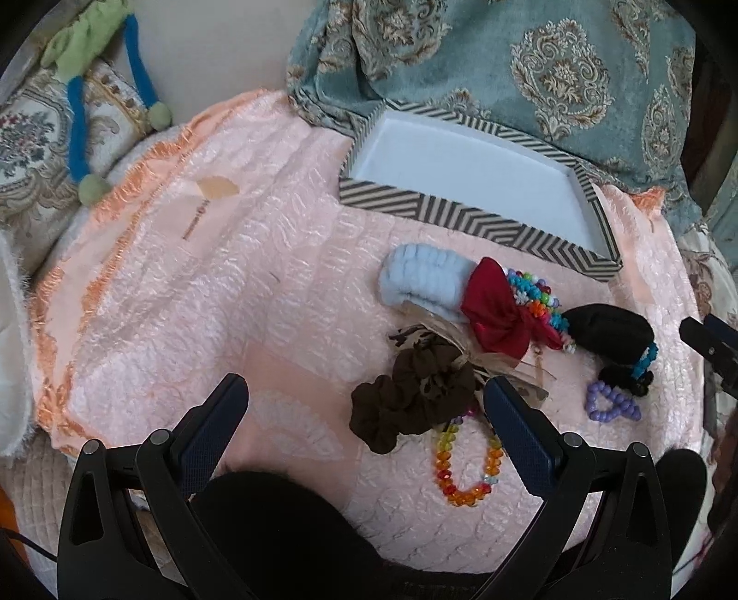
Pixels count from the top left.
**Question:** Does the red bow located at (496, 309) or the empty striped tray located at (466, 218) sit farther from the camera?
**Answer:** empty striped tray

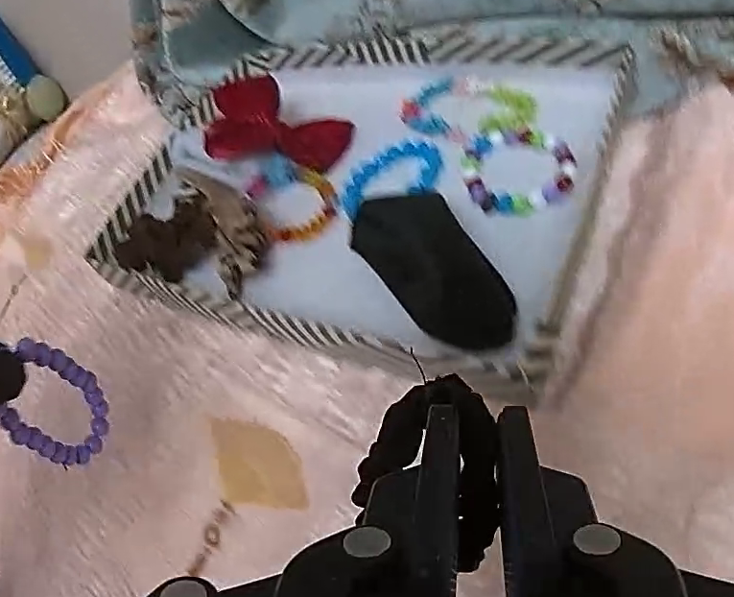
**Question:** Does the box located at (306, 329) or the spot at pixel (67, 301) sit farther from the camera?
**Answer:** spot at pixel (67, 301)

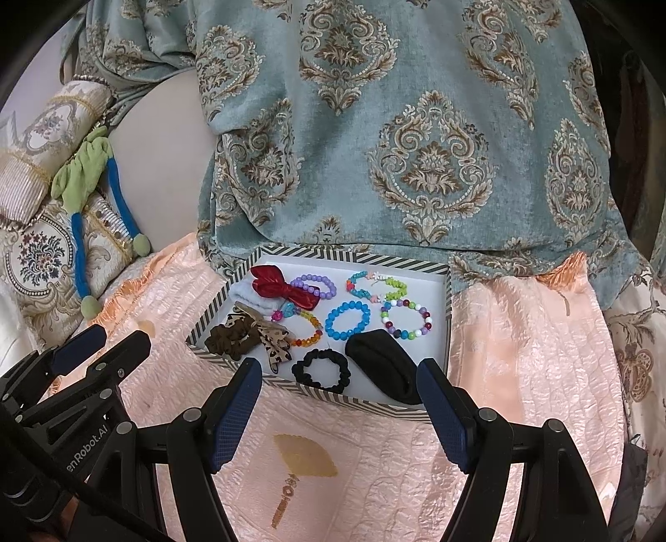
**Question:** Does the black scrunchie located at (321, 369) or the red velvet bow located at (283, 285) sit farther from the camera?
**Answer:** red velvet bow

